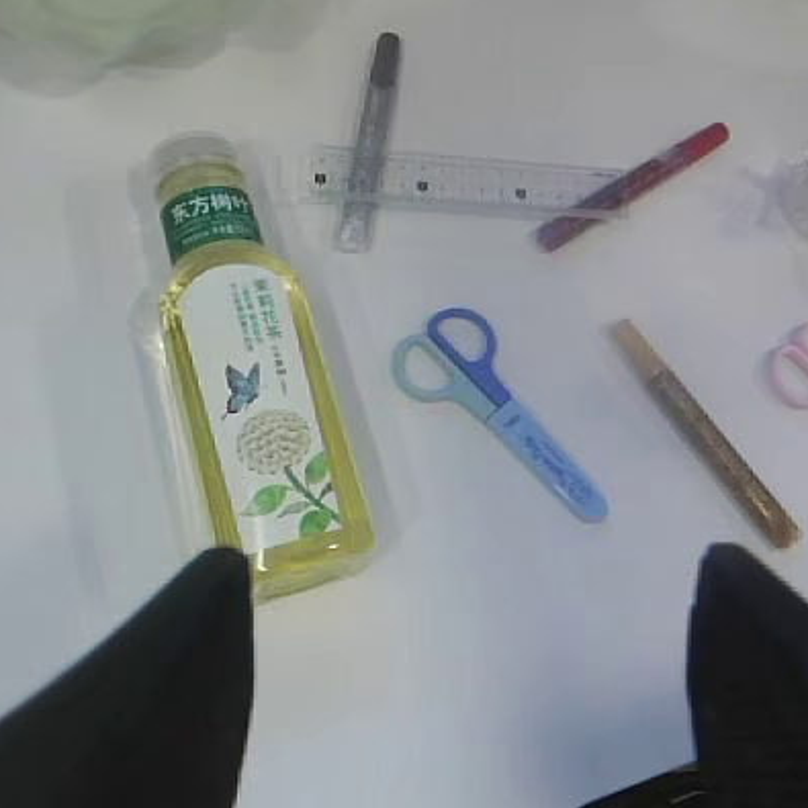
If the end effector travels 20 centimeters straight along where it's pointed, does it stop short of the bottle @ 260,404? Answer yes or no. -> yes
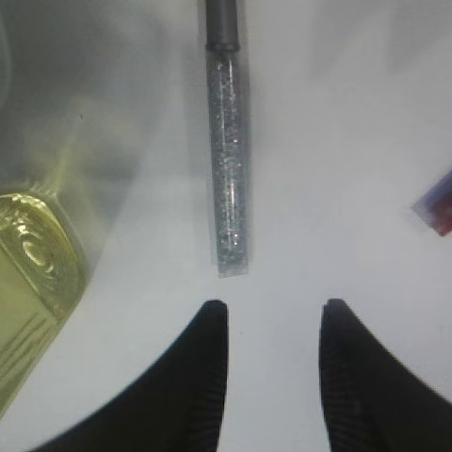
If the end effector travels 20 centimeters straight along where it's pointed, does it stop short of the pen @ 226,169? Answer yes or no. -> no
